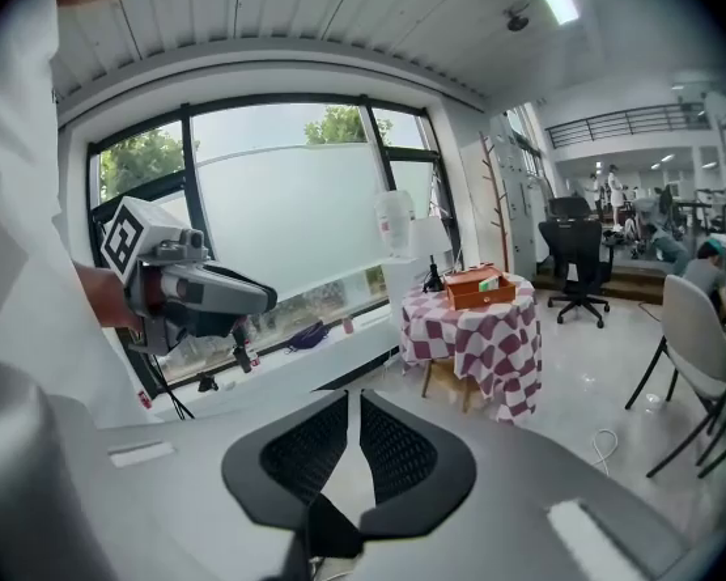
Measured from the camera, the surface at (373, 364) is 1.59 metres away.
From the camera's viewpoint, the farther of the surface at (449, 182) and the surface at (229, 336) is the surface at (449, 182).
The distance from the camera to the surface at (308, 250) is 1.60 metres.
Between the surface at (274, 233) and the surface at (255, 374), the one that lies farther from the camera is the surface at (274, 233).
The z-distance from the camera to the surface at (276, 325) is 1.54 metres.
The actual distance between the surface at (274, 233) and the surface at (229, 336) is close to 0.91 metres.
The actual distance between the surface at (255, 374) and the surface at (308, 250) is close to 1.05 metres.
The actual distance between the surface at (276, 325) and the surface at (449, 182) is close to 2.53 metres.
